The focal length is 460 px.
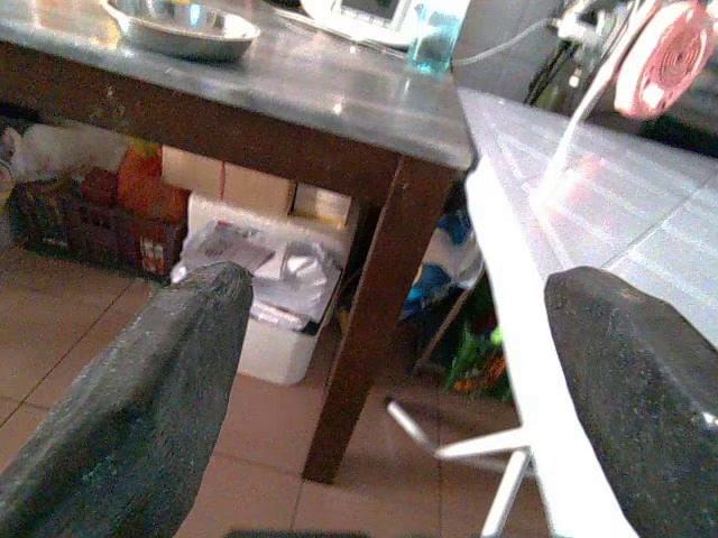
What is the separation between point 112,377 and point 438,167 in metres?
0.447

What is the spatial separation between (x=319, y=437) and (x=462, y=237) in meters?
0.462

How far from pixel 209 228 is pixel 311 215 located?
23.7 centimetres

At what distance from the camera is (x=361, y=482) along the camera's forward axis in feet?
2.929

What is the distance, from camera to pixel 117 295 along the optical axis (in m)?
1.131

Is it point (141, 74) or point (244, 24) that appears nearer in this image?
point (141, 74)

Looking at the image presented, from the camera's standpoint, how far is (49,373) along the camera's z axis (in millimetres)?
920

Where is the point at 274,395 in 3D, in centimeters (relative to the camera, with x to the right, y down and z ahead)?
(-19.3, 30.3, 100.8)

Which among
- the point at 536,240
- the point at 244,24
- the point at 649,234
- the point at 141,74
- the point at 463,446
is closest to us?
the point at 536,240

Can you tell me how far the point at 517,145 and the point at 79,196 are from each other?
1.041m

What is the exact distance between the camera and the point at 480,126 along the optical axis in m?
0.547

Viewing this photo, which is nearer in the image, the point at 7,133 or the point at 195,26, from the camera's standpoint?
the point at 195,26

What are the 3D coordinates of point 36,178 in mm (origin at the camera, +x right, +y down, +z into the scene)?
(-770, -191, 1068)

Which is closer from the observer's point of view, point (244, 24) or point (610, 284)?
point (610, 284)

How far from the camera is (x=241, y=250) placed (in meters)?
0.966

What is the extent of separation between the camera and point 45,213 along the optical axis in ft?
3.669

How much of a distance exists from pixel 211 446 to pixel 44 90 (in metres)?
0.568

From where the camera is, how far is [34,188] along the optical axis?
42.57 inches

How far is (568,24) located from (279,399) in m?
0.921

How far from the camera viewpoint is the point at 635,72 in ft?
2.065

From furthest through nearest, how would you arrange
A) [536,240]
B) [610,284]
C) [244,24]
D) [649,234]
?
[244,24]
[649,234]
[536,240]
[610,284]

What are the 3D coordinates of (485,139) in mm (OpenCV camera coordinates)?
(138, -133, 500)

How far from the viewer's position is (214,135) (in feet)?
1.635
